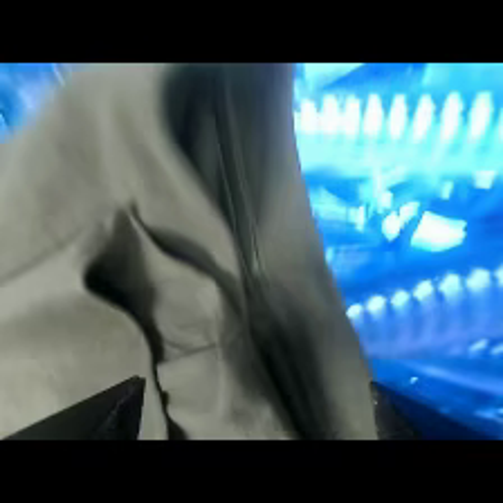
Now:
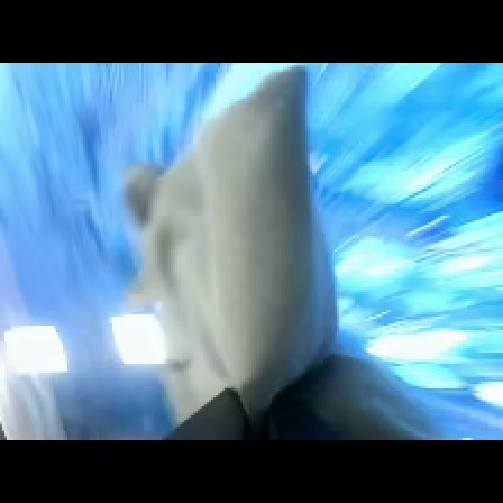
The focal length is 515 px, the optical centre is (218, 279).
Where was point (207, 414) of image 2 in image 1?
on the gripper
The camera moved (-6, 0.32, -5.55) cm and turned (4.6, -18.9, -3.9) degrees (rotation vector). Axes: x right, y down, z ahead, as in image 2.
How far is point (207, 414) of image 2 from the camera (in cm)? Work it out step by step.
Match in image 1: it moves with the camera, so can't triangulate
Depth ≈ 12.9 cm
